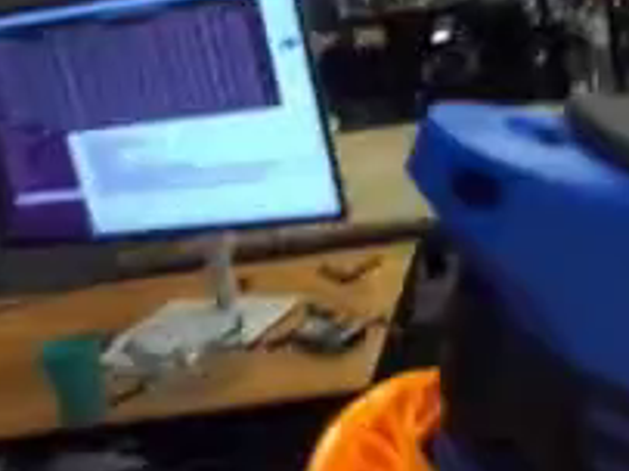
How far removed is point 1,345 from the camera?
6.419ft

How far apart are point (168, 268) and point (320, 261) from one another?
16.37 inches

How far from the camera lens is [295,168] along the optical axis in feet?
5.48

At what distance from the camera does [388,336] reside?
1672 mm

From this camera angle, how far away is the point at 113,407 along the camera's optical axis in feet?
5.29

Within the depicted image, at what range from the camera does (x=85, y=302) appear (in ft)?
6.84

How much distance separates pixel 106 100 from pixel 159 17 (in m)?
0.16

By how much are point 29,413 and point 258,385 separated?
31.8cm

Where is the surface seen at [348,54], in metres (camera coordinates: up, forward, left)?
(0.615, 3.964, -0.125)

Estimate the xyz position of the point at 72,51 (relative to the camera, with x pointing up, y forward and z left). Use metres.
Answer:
(0.265, 1.787, 0.337)

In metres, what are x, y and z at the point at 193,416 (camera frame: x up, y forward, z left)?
(-0.238, 1.544, 0.152)

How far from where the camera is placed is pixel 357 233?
227.0 cm

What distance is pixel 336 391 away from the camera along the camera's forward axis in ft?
4.93

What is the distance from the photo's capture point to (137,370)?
1.68m

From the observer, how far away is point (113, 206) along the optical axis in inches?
72.01

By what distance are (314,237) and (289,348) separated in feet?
2.06
